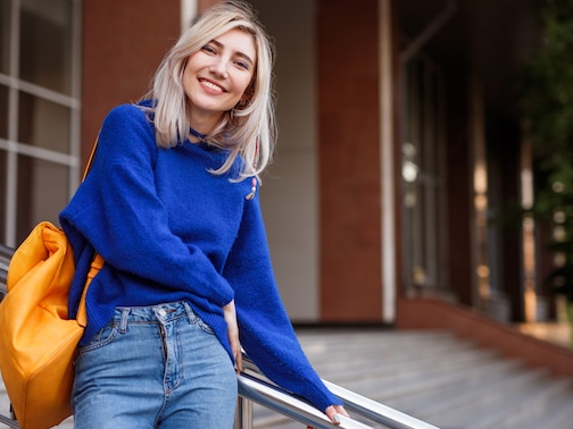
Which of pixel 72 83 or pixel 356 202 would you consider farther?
pixel 356 202

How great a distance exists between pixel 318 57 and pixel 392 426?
10.5 meters

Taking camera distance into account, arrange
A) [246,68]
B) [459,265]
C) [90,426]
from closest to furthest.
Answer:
1. [90,426]
2. [246,68]
3. [459,265]

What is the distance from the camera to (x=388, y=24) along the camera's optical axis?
1227 centimetres

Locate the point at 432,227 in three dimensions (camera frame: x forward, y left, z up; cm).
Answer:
(1664, -298, -27)

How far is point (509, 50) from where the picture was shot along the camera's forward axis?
53.0 feet

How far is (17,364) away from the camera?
67.1 inches

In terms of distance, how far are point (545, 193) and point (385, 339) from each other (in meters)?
2.91

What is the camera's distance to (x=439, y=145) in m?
17.4

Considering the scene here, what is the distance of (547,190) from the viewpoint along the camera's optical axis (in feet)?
34.5

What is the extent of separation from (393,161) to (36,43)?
19.3 feet

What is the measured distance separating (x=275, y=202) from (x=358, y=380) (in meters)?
5.33

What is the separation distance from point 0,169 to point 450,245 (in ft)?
39.2

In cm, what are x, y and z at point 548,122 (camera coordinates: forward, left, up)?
(1074, -346, 122)

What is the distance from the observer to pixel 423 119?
642 inches

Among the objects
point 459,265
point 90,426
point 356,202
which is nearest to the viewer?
point 90,426

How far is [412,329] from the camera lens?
38.1ft

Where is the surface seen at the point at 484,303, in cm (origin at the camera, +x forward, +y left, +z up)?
(1780, -434, -195)

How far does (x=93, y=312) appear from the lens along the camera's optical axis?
1762mm

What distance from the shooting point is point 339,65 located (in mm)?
12084

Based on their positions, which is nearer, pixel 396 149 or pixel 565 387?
pixel 565 387

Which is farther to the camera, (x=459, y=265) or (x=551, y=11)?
(x=459, y=265)

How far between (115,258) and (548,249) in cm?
963
